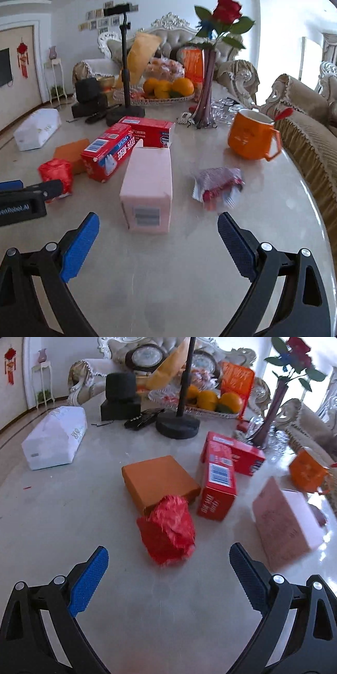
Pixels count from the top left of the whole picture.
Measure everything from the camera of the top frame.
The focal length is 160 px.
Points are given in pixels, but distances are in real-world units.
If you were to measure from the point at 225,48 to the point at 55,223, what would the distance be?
79.48 inches

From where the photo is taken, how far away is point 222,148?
1.037 ft

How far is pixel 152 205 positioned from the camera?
134mm

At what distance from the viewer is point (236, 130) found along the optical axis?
27.3 centimetres

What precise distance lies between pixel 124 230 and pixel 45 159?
25.2 cm

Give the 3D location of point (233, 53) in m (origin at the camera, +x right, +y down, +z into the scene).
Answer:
(0.730, -1.257, 1.306)

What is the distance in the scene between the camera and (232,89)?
1.084 m

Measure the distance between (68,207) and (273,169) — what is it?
0.365 meters

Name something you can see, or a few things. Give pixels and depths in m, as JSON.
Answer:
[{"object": "fruit tray", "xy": [164, 90], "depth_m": 0.482}, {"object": "silver-and-red foil wrapper", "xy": [216, 186], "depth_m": 0.180}, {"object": "black phone stand", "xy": [125, 77], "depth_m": 0.365}, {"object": "orange mug", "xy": [251, 135], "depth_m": 0.250}, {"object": "red wrapper", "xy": [57, 170], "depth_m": 0.181}, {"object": "pink box", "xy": [148, 181], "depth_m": 0.142}]

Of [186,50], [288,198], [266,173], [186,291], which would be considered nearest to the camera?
[186,291]

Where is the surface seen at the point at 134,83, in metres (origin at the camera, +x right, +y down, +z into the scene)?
(-0.140, -0.367, 0.606)

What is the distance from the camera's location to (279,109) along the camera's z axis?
0.871 meters

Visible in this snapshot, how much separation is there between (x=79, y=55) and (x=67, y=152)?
10.688 ft

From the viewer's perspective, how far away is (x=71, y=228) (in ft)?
0.526

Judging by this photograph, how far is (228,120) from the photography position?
41.5 cm

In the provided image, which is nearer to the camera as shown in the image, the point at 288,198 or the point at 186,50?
the point at 288,198

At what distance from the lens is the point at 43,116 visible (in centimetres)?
31.2

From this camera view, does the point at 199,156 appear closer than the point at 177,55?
Yes
